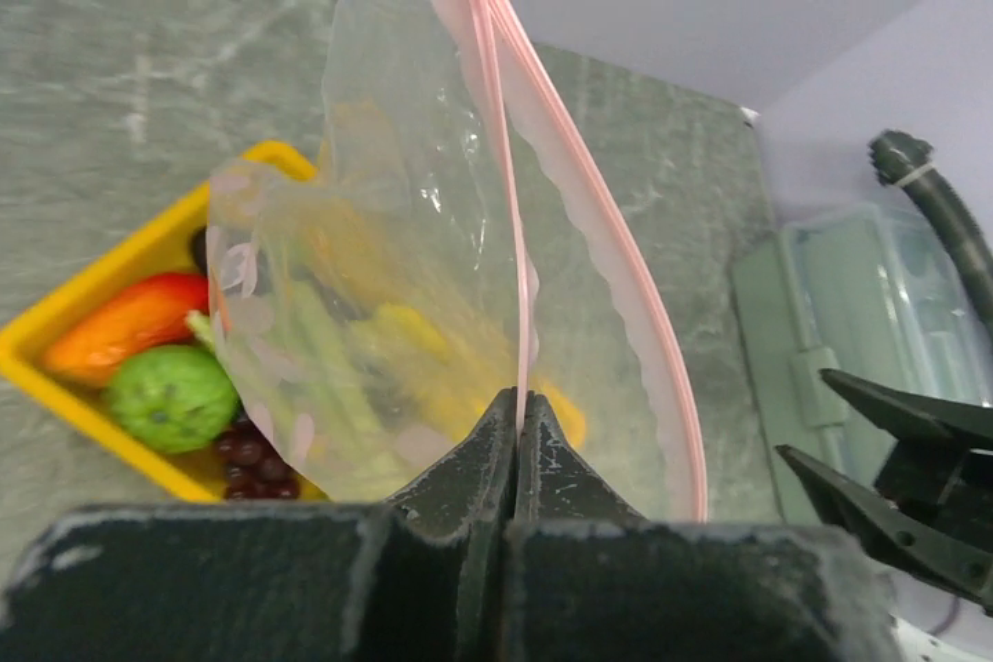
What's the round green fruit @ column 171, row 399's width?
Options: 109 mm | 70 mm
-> 70 mm
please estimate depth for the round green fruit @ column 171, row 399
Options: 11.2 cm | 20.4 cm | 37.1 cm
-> 37.1 cm
